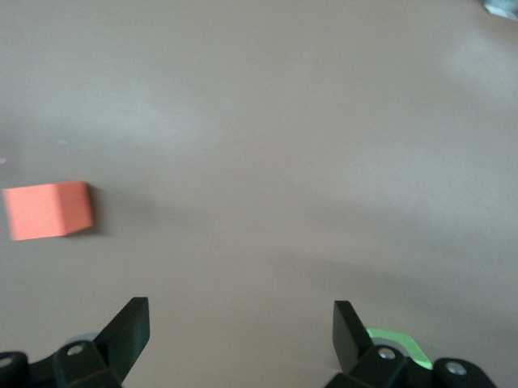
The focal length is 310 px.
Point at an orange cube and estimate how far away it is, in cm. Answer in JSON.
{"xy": [48, 210], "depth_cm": 35.9}
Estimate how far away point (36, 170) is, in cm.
41.6
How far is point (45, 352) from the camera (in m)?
0.44
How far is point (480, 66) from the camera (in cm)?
39.0
